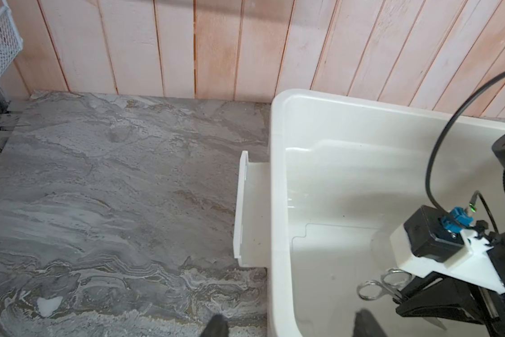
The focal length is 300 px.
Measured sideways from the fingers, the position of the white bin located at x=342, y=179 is 7.3 centimeters to the right.
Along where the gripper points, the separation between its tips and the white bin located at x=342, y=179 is 28.0 centimeters.
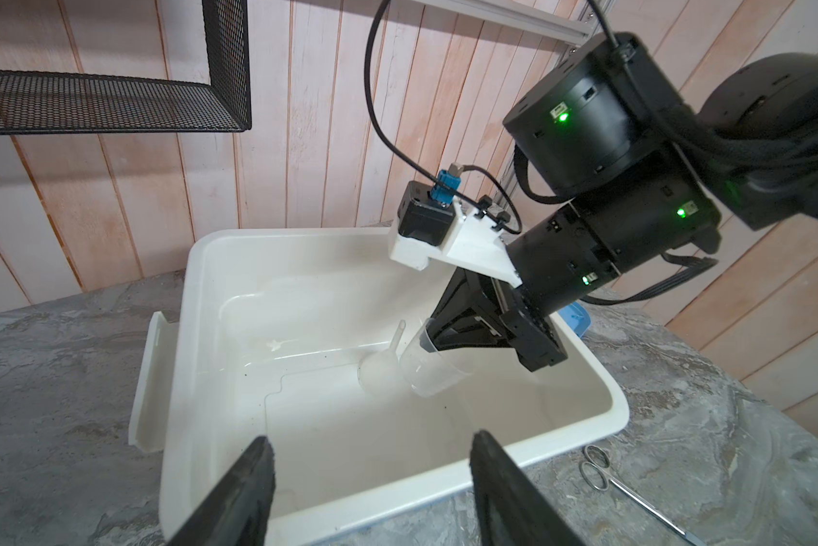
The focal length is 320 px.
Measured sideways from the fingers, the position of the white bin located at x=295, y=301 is 8.0 centimeters to the left.
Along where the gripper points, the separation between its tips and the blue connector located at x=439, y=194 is 14.3 centimeters.
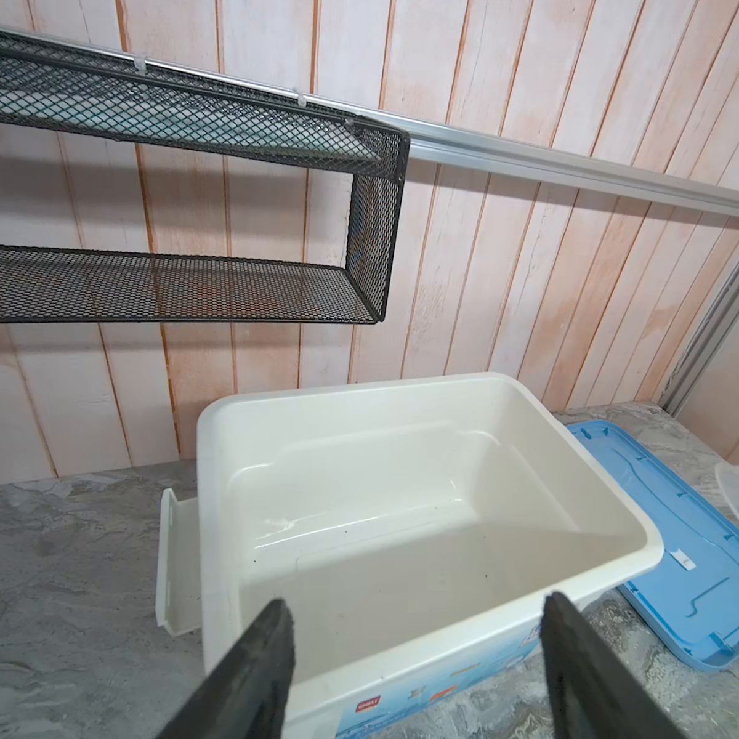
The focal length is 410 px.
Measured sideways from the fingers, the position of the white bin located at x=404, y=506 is 0.8 centimeters to the left.
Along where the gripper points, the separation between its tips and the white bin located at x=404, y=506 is 32.4 centimeters.
